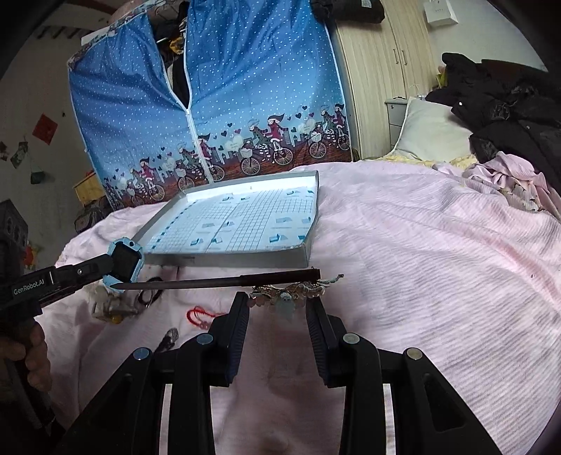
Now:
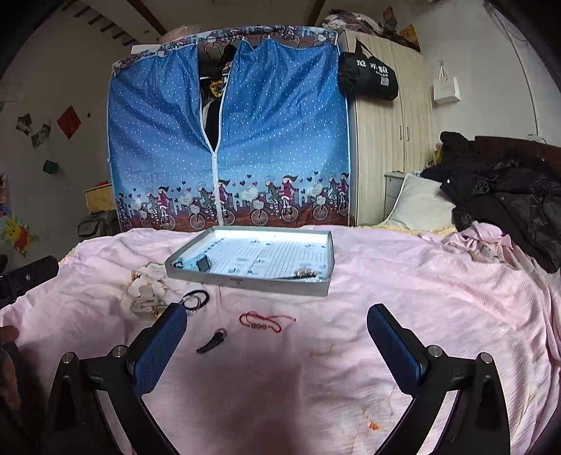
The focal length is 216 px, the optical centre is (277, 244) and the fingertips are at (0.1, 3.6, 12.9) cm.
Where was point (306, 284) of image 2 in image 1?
[273, 253]
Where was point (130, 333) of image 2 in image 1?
[89, 345]
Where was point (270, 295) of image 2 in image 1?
[233, 272]
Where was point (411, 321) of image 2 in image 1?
[432, 311]
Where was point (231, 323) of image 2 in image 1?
[182, 320]
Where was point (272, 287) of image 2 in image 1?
[235, 261]
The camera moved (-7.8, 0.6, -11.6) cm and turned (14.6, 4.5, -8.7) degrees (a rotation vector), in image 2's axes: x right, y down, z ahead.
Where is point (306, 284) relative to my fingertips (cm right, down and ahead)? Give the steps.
Same point in image 1: (273, 253)
Lens distortion: small
Corrected for the turn = (273, 253) rotated by (-14.6, -4.5, 8.7) degrees = (250, 308)
Disparity in x = 250 - 306 = -56 px
Pixels from centre = 250 - 277 = -27 px
Depth = (focal length * move right - pixels from centre * move ahead) / disparity = (216 * (-7.8) - (-27) * (-11.6)) / (-56) = (-1684.8 - 313.2) / (-56) = -1998 / (-56) = 35.7 cm
Right of the camera ≈ 5.0 cm
Down from the camera ≈ 6.7 cm
Offset = (right, down, depth) - fingertips = (5.0, 6.7, 35.7) - (0.1, 3.6, 12.9) = (4.9, 3.1, 22.8) cm
Between the fingers? no
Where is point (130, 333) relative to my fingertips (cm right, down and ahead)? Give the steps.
Same point in image 1: (89, 345)
Lens distortion: too large to triangulate
Estimated depth ≈ 24.3 cm
Right of the camera ≈ -21.6 cm
Down from the camera ≈ 13.1 cm
Offset = (right, down, depth) - fingertips = (-21.6, 13.1, 24.3) - (0.1, 3.6, 12.9) = (-21.7, 9.5, 11.4) cm
Between the fingers? no
